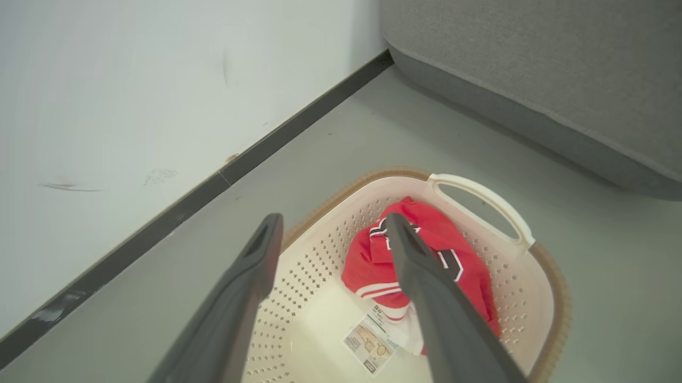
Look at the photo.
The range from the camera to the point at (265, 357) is 11.2 inches.
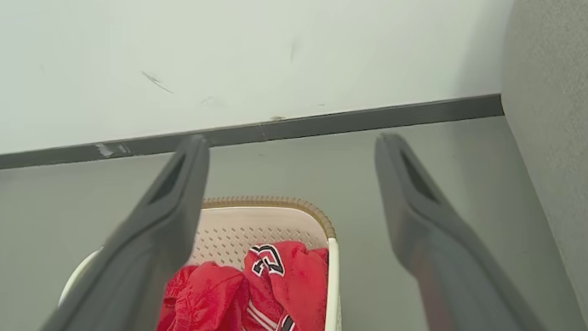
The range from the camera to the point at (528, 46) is 16.7 inches.
